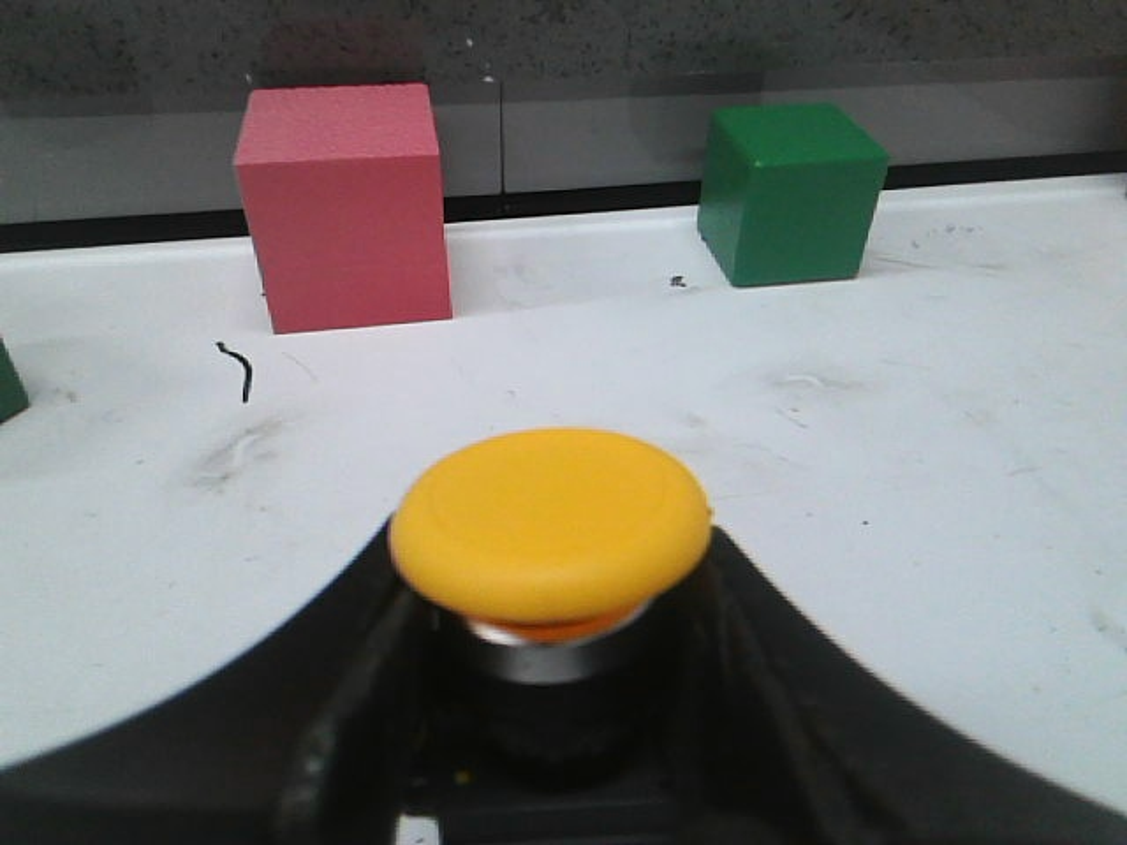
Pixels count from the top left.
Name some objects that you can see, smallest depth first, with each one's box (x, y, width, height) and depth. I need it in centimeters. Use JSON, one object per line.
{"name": "green block", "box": [0, 340, 30, 82], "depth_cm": 25.1}
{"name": "red block", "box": [234, 84, 217, 249], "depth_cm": 26.0}
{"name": "green block", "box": [697, 104, 191, 183], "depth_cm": 29.5}

